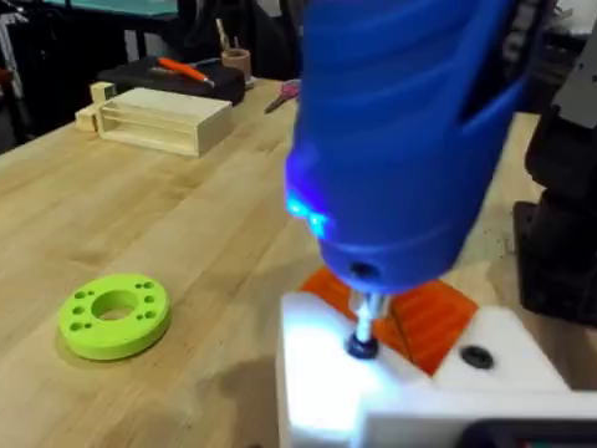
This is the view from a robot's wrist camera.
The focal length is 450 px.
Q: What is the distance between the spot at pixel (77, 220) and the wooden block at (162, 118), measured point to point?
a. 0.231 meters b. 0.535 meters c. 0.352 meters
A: a
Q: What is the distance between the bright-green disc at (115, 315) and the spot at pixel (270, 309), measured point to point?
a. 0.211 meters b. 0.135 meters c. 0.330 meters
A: b
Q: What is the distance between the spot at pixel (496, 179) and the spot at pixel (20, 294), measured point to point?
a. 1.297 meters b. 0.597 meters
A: b
